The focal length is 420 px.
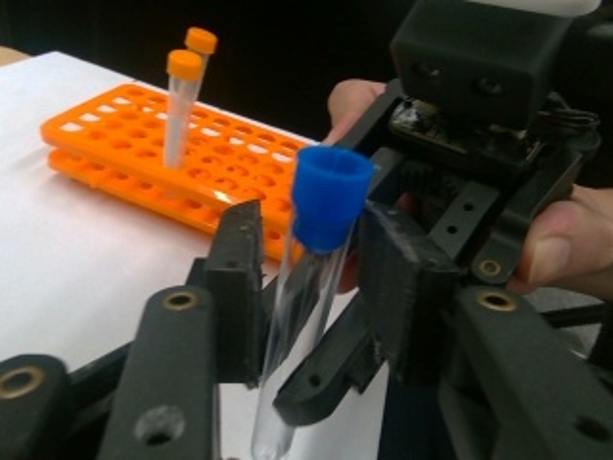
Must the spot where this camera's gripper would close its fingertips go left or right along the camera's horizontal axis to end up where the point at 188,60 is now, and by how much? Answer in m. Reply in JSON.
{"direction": "left", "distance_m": 0.072}

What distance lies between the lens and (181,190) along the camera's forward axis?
292 mm

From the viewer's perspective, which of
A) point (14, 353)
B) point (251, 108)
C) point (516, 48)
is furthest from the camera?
point (251, 108)

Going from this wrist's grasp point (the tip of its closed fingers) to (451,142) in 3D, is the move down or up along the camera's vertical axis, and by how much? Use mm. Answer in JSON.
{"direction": "up", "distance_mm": 31}

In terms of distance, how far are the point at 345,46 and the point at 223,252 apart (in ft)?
3.170

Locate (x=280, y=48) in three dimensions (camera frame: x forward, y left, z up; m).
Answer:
(1.010, 0.066, 0.441)

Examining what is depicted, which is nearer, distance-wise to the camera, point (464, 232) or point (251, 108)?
point (464, 232)

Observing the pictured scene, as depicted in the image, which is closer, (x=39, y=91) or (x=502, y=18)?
(x=502, y=18)

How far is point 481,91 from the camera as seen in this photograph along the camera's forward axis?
130 millimetres

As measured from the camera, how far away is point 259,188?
1.012 ft

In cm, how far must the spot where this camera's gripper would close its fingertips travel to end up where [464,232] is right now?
4.9

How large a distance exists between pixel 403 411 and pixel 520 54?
0.204 meters

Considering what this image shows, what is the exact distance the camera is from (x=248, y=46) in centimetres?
104.1

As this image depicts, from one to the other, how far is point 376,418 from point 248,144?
23.2cm

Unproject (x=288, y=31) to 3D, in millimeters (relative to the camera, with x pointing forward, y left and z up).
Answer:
(983, 46, 470)

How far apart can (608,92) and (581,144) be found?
18 millimetres

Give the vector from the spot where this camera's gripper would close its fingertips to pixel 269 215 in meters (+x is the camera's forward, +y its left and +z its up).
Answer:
(0.177, 0.026, 0.012)

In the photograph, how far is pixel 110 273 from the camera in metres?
0.271

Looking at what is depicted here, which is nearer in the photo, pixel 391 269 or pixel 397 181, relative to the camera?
pixel 391 269

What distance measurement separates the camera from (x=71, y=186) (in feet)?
1.068

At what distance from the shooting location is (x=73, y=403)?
0.058 m

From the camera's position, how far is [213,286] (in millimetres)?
75

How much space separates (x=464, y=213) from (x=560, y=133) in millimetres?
44

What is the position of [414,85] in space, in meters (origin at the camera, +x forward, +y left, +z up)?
(0.145, -0.036, 0.049)

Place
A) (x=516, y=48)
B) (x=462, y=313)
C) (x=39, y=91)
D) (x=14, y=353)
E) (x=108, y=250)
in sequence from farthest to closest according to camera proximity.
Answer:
(x=39, y=91) > (x=108, y=250) > (x=14, y=353) > (x=516, y=48) > (x=462, y=313)

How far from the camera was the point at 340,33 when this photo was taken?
3.077ft

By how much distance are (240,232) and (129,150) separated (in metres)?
0.253
